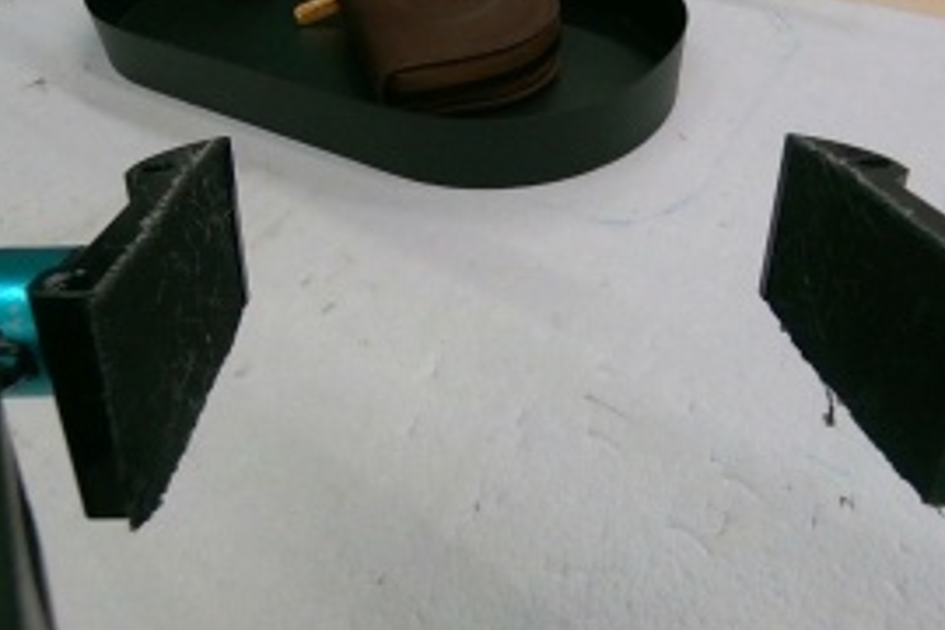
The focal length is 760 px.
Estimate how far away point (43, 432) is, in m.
0.209
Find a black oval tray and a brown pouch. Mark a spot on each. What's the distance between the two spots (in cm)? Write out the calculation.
Black oval tray: at (159, 8), depth ≈ 40.5 cm
Brown pouch: at (446, 8), depth ≈ 31.4 cm
Offset across the image ≈ 15.5 cm
Depth offset = 40.5 − 31.4 = 9.1 cm
Straight-line distance = √(offset across the image² + depth offset²) = √(15.5² + 9.1²) = 18.0 cm
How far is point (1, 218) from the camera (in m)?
0.283
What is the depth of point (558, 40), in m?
0.317
